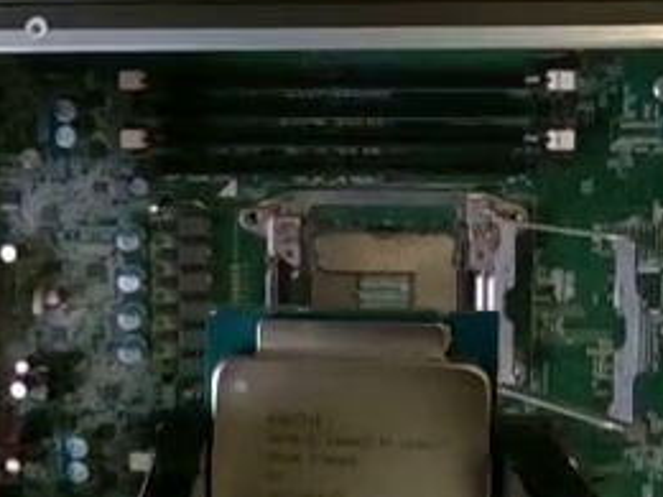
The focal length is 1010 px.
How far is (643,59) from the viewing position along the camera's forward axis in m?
0.36

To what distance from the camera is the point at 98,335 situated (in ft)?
1.23

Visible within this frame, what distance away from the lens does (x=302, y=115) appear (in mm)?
362

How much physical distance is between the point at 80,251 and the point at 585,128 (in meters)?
0.19

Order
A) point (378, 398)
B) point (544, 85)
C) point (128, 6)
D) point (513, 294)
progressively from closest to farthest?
point (378, 398) < point (128, 6) < point (544, 85) < point (513, 294)

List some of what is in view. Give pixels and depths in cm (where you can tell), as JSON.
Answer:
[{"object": "cpu", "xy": [348, 482], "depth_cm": 14.5}, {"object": "socket", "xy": [378, 271], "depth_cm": 36.7}, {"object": "green board", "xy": [661, 302]}]

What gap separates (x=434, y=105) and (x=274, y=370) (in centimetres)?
23.1

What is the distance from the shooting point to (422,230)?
0.37 m

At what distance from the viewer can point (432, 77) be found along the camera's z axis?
14.14 inches

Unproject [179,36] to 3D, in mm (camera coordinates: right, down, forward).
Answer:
(-32, -45, 210)

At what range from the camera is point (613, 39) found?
21.0cm

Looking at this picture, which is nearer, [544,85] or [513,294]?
[544,85]

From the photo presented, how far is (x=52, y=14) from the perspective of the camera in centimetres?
21.0

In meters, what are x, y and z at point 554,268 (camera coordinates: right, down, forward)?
(0.081, 0.007, 0.371)

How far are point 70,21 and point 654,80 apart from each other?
0.23 metres

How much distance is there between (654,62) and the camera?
36.0cm

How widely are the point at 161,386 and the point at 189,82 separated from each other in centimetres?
11.4

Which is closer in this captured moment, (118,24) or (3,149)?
(118,24)
